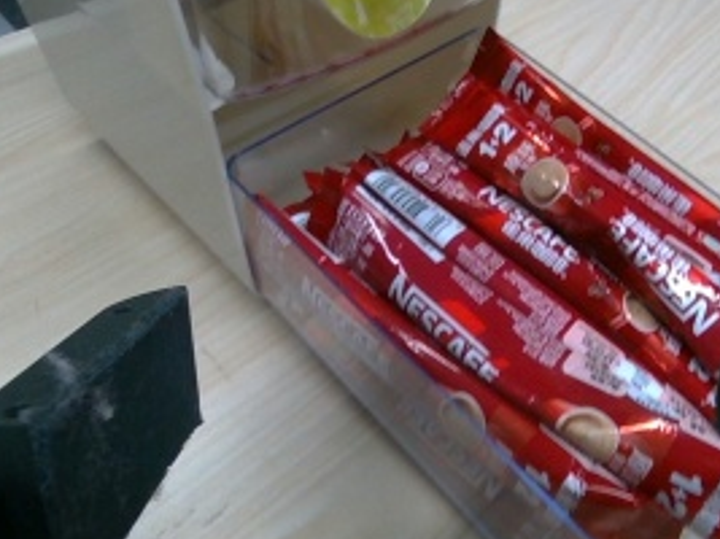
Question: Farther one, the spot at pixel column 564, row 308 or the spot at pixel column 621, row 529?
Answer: spot at pixel column 564, row 308

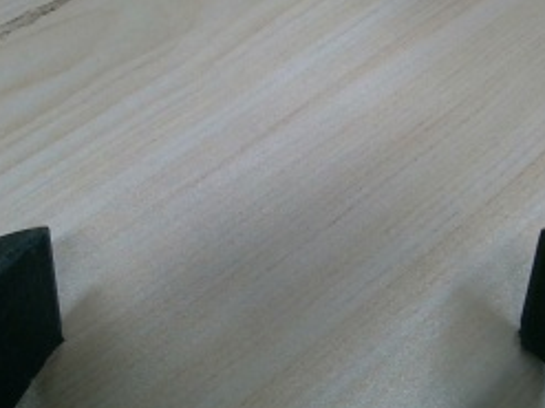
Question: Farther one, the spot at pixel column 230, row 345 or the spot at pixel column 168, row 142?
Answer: spot at pixel column 168, row 142

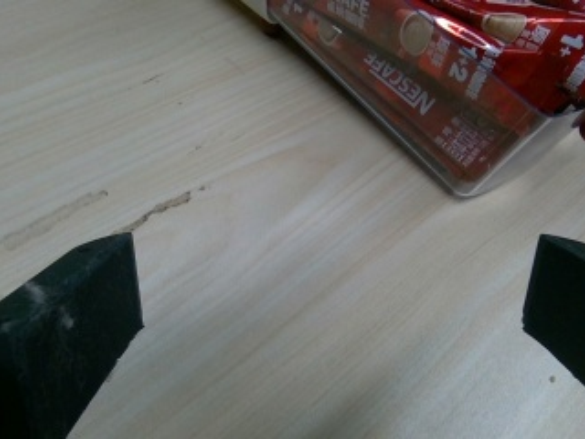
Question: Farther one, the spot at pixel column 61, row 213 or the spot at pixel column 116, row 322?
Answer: spot at pixel column 61, row 213

